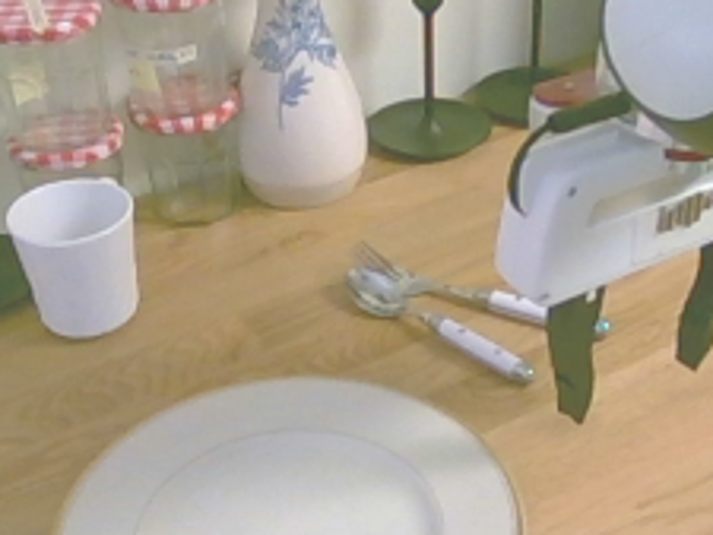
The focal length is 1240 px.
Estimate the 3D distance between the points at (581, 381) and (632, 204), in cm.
10.9
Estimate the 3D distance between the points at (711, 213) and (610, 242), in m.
0.069
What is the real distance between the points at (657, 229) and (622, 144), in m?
0.058
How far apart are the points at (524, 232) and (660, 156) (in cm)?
7.6
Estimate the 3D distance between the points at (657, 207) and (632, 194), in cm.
2.0
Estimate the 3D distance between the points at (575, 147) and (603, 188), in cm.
2.4
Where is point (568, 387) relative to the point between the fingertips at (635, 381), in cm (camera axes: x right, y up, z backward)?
-4.2, -0.2, 2.9
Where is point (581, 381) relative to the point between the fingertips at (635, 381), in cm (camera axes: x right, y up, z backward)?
-3.8, 0.2, 4.6
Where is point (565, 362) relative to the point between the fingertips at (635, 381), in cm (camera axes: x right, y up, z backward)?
-4.5, 1.2, 4.0
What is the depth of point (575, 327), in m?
0.644
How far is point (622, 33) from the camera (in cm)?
45.0
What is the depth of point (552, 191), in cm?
56.8
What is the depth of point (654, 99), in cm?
45.0
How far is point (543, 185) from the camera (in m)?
0.571
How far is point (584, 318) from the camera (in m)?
0.638
